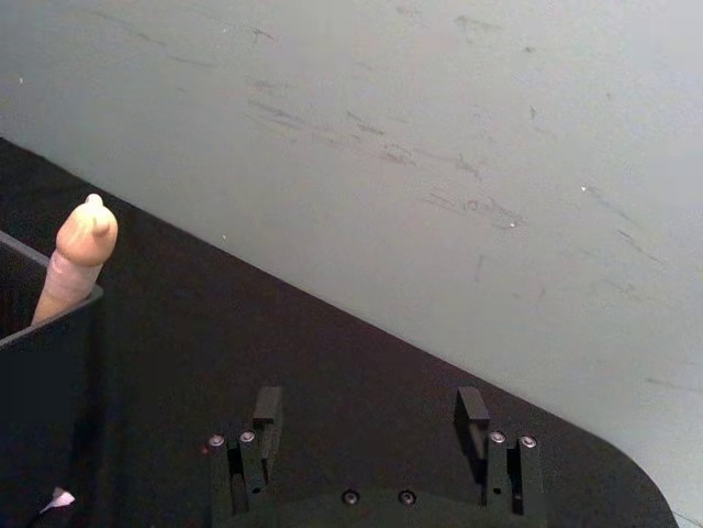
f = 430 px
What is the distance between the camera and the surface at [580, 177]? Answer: Roughly 13.9 in from the viewpoint.
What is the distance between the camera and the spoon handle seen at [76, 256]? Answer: Roughly 5.6 in from the viewpoint.
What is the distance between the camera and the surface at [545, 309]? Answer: Roughly 15.7 in from the viewpoint.
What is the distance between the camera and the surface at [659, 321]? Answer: Roughly 14.8 in from the viewpoint.
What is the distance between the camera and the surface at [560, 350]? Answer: Roughly 16.1 in from the viewpoint.
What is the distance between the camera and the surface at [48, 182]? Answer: Roughly 18.1 in from the viewpoint.
